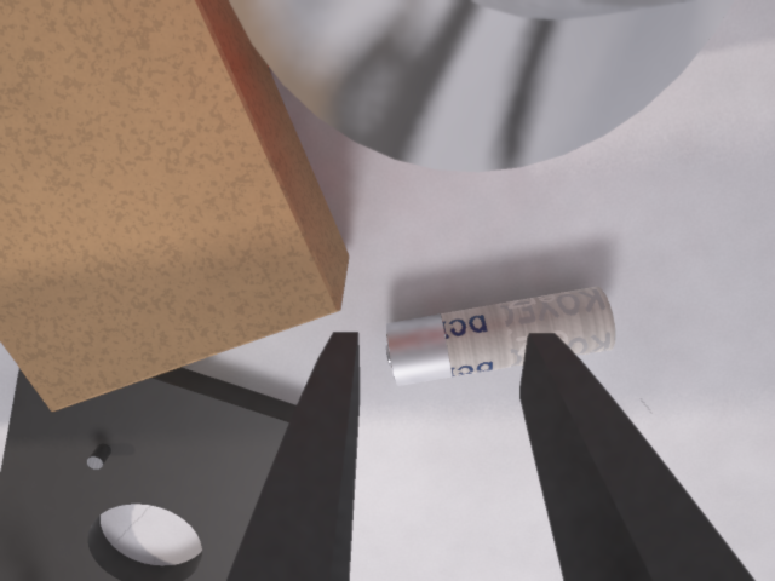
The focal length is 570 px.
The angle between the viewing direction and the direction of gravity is 23°.
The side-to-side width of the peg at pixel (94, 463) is 0.005 m.
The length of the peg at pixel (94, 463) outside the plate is 0.007 m.
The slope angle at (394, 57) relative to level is 57°.
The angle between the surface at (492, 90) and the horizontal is 57°.
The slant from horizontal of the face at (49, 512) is 0°.
